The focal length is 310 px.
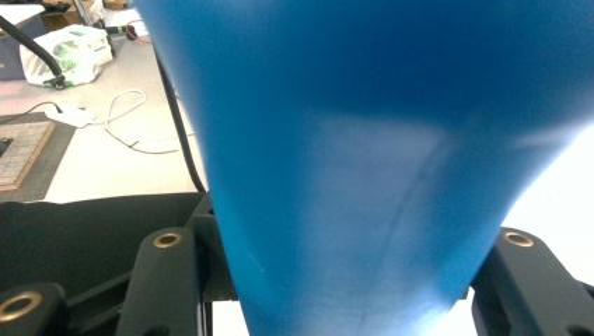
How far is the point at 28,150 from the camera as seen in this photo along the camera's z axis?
3.924 feet

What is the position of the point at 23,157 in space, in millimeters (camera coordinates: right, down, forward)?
(-1052, -39, 1163)

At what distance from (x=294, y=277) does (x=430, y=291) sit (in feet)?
0.098

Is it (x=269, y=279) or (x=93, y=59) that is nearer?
(x=269, y=279)

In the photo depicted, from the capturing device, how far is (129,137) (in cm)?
129.1

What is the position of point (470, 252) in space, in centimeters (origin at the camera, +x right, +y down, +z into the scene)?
(3.4, 1.7, 6.0)

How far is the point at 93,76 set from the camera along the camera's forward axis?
174.1 centimetres

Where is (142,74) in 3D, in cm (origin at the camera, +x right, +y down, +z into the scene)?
(-87.4, -52.6, 171.6)

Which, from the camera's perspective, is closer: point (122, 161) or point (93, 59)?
point (122, 161)

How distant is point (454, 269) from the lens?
0.204ft

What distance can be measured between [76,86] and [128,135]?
0.687m

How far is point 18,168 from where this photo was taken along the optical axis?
1.118 meters

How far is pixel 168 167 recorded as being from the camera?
114.1 cm

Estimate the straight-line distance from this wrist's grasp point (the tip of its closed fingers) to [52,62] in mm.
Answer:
2056

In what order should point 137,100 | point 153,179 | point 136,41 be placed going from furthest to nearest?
1. point 136,41
2. point 137,100
3. point 153,179

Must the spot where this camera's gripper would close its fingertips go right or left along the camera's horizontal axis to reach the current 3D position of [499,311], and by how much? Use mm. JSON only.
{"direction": "right", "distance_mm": 35}

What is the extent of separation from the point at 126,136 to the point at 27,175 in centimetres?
36.4

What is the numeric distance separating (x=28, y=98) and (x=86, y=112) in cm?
45.2

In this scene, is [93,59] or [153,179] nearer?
[153,179]

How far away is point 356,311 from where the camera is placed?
66 millimetres

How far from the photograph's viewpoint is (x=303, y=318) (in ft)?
0.228

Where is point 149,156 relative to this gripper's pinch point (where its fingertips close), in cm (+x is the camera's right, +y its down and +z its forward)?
(-58.8, -5.2, 108.0)

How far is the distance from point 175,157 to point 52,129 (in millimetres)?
628

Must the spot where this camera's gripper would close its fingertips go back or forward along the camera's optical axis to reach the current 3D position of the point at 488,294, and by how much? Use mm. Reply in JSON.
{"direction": "back", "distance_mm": 44}

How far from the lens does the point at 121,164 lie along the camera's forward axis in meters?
1.164

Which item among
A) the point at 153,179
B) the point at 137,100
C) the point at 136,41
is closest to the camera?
the point at 153,179

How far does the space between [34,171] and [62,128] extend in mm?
287
